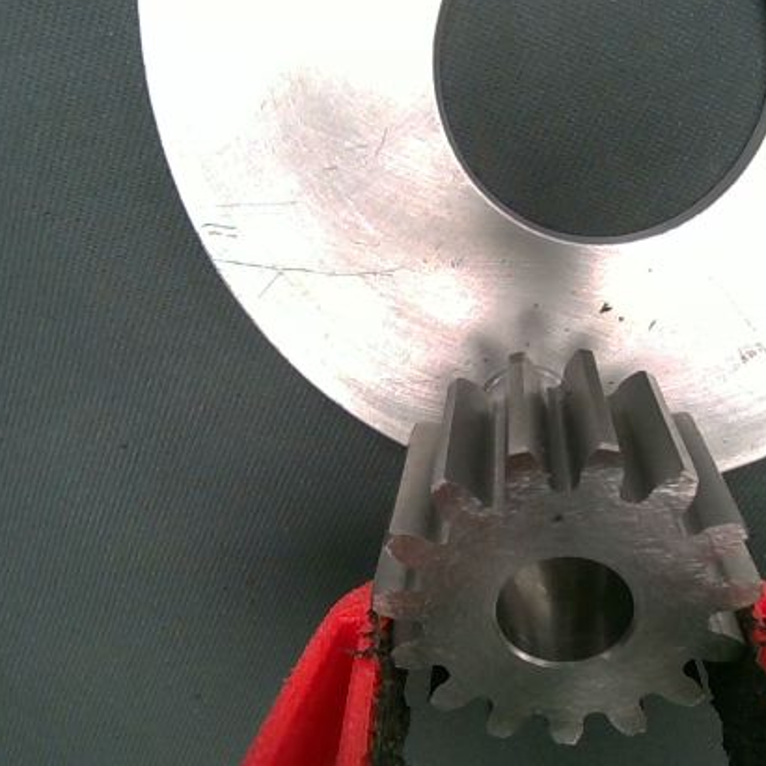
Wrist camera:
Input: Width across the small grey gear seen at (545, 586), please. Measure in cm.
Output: It's about 3.8 centimeters across.
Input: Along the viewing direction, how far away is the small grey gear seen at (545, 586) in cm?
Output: The small grey gear seen at (545, 586) sits about 8.4 centimeters away.
